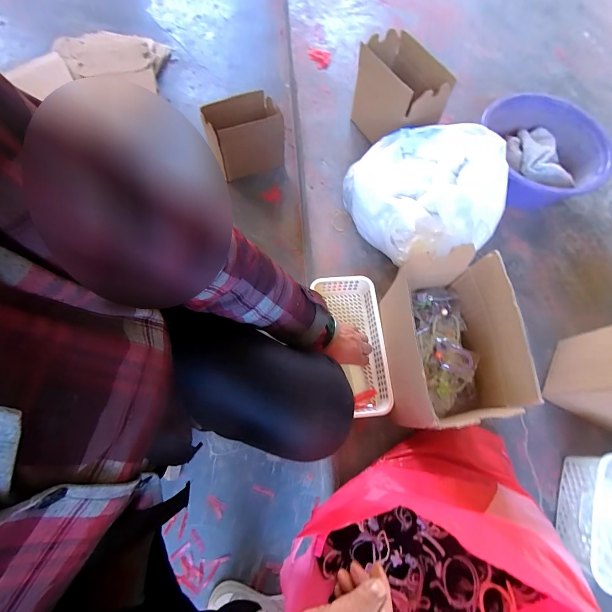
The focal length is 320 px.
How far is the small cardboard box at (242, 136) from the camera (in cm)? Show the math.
Opposite edges: (237, 95), (259, 174)
True size ≈ 25.1 cm
Size in pixels = √((259 - 237)² + (174 - 95)²) = 82 px
Distance from the camera = focal length · true size / size in pixels = 320 · 25.1 / 82 = 98.0 cm
